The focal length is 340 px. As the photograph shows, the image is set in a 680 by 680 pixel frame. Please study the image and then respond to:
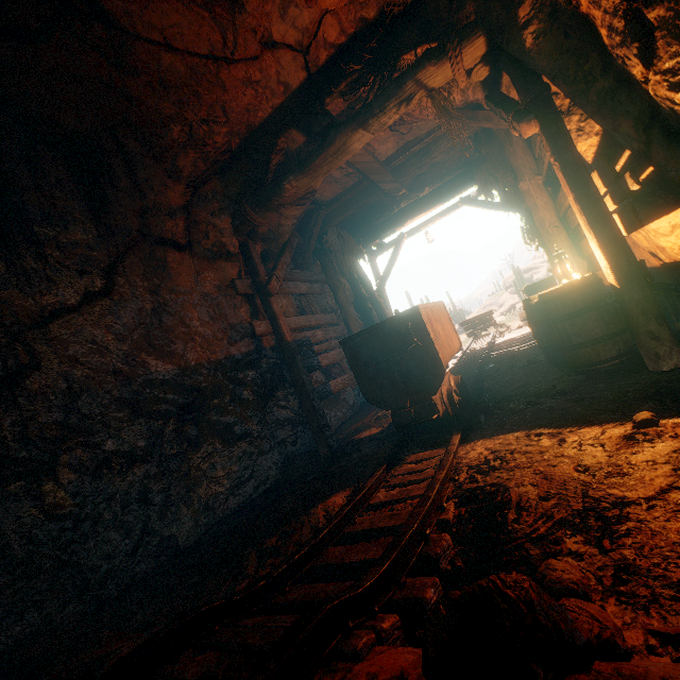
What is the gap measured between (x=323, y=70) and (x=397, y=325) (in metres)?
3.19

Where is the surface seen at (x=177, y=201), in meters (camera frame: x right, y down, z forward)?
(-2.06, -1.76, 4.32)

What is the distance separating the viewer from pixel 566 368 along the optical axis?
14.3 ft

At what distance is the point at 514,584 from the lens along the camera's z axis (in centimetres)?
93

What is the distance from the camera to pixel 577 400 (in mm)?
3100

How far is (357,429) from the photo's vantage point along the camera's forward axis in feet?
20.7

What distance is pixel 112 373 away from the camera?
12.3 ft

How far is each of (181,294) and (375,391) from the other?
2.93 metres

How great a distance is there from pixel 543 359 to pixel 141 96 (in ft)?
19.6

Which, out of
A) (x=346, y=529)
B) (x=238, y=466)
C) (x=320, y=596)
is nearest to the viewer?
(x=320, y=596)

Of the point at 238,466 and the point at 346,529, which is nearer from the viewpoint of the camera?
the point at 346,529

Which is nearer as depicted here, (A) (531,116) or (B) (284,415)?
(A) (531,116)

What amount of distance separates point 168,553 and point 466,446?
3200 mm

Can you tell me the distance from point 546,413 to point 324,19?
4.39m

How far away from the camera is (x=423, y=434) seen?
4176 millimetres

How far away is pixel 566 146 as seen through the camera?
11.1ft

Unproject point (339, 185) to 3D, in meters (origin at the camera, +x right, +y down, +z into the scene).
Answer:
(-0.01, -2.92, 6.43)

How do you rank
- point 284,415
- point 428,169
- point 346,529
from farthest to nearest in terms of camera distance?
point 428,169, point 284,415, point 346,529

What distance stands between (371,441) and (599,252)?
11.9 feet

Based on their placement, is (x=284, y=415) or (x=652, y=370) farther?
(x=284, y=415)

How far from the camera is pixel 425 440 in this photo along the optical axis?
3900 millimetres

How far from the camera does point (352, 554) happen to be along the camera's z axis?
6.74 feet

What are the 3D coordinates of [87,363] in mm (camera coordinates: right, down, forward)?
(-2617, 248, 3525)
